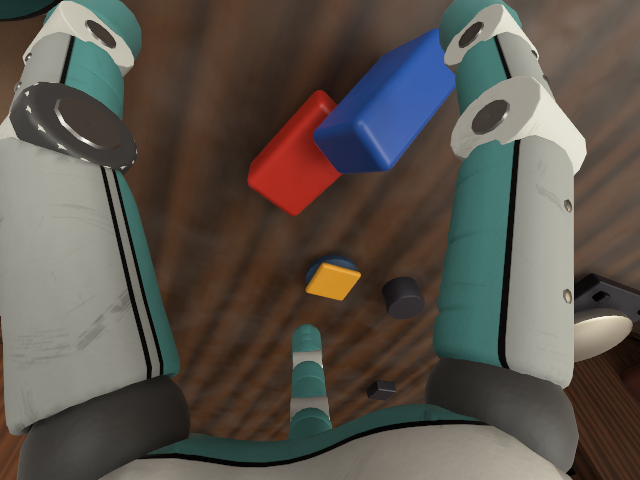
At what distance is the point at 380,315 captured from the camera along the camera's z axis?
353 mm

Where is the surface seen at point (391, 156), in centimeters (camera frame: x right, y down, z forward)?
(3.3, -3.8, 14.1)

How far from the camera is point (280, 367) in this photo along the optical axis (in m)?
0.412

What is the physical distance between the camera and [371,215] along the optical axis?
0.259m

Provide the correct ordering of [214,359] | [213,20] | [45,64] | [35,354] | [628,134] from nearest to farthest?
[35,354], [45,64], [213,20], [628,134], [214,359]

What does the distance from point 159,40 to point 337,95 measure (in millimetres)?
103

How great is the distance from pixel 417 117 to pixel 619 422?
1.871 meters

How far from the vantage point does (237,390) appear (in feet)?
1.462

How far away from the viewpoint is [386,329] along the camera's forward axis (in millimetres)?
373

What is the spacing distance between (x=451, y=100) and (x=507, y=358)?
0.203 metres

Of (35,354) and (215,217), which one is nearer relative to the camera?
(35,354)

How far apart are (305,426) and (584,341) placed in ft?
1.298

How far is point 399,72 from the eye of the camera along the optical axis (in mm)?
139

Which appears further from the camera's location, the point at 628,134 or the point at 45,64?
the point at 628,134

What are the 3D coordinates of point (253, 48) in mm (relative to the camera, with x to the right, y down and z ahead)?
(-38, -108, 175)

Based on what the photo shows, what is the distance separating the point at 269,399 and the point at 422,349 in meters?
0.242

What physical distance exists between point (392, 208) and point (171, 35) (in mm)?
186

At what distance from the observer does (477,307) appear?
4.5 cm

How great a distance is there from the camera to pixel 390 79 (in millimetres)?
139

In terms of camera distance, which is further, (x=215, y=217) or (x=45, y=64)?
(x=215, y=217)

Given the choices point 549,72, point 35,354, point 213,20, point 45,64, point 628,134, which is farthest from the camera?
point 628,134

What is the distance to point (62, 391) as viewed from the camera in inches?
1.41

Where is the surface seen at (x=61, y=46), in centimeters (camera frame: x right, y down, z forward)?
(-5.2, -3.9, 6.2)
